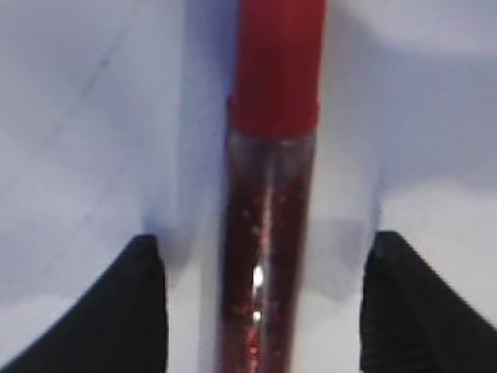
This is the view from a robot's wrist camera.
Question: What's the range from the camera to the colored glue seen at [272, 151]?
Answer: The depth is 103 mm.

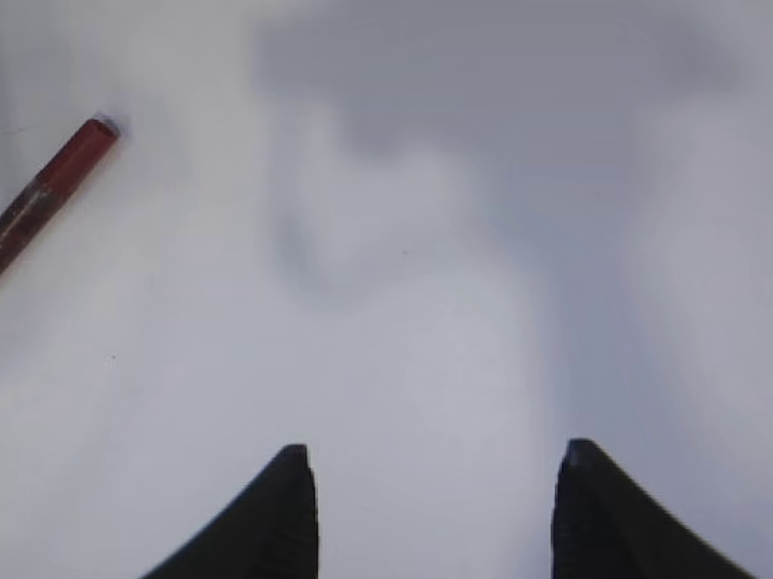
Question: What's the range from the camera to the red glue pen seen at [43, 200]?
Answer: The depth is 279 mm.

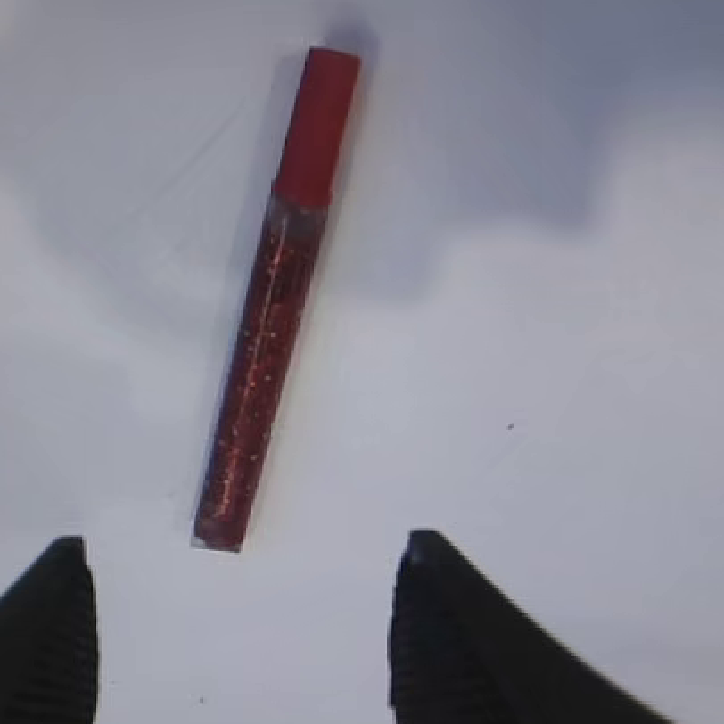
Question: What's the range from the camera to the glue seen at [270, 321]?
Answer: The depth is 208 mm.

